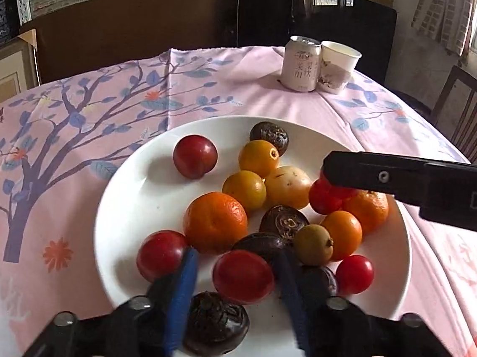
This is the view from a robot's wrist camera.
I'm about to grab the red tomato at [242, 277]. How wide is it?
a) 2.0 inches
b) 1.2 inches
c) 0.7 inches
b

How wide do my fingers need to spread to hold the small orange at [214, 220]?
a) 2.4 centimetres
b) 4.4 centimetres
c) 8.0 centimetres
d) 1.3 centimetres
b

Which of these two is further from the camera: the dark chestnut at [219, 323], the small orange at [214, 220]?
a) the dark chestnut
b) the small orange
b

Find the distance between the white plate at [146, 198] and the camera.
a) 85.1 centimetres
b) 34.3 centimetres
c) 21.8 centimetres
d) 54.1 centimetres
c

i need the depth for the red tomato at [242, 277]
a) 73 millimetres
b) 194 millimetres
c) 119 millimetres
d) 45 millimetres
c

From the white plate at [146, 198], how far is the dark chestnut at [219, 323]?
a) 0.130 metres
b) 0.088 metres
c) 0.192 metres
a

